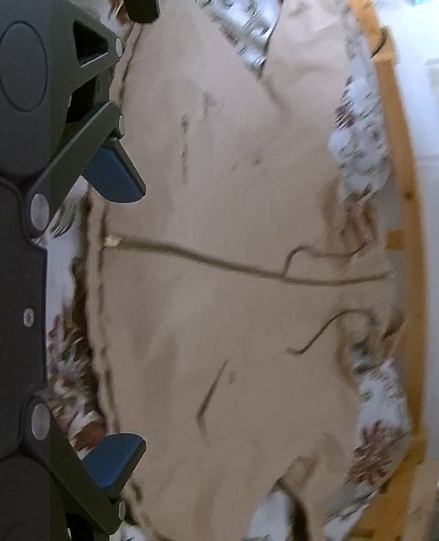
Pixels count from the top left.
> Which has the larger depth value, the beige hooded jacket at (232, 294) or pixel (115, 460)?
The beige hooded jacket at (232, 294).
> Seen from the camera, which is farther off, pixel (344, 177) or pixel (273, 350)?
Pixel (344, 177).
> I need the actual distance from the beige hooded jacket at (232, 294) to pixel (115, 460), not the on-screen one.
12.0 in.
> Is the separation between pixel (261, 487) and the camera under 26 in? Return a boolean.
True
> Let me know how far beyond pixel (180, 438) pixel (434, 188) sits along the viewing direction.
19.3 in.
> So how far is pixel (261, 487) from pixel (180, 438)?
5.9 in.
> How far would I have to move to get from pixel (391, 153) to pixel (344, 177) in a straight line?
6.8 in.
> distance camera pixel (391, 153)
30.2 in.
